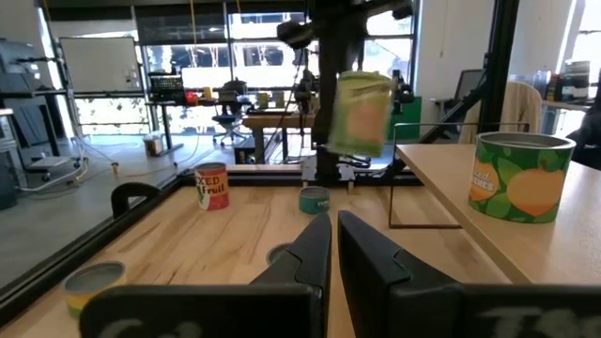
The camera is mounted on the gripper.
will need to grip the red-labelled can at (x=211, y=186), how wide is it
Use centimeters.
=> 6 centimeters
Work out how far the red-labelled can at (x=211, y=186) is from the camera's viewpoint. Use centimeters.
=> 61 centimeters
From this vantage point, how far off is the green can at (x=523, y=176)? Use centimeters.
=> 22 centimeters
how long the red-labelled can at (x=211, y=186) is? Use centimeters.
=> 10 centimeters
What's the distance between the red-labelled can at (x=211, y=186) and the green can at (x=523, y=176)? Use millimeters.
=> 523 millimeters
